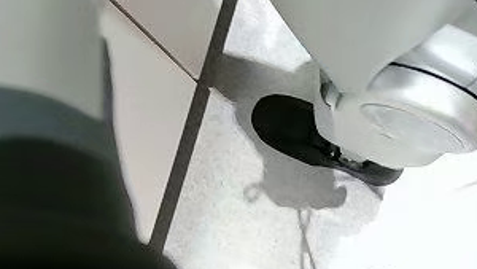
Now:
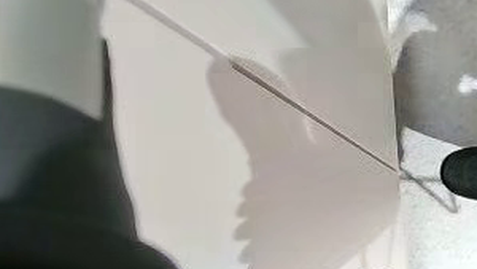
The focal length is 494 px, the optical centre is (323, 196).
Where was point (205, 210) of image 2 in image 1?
out of view
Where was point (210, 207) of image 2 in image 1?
out of view
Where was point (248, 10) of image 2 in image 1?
out of view
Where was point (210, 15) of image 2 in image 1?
out of view
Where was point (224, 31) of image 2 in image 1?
out of view
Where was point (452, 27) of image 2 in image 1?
out of view
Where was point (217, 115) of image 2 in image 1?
out of view
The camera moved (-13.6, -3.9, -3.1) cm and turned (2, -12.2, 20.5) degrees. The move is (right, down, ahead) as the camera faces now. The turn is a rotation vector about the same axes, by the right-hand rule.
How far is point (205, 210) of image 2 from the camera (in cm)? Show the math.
In image 1: out of view, so can't triangulate
Depth: about 17.9 cm
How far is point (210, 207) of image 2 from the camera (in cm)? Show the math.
In image 1: out of view, so can't triangulate
Depth: about 18.4 cm
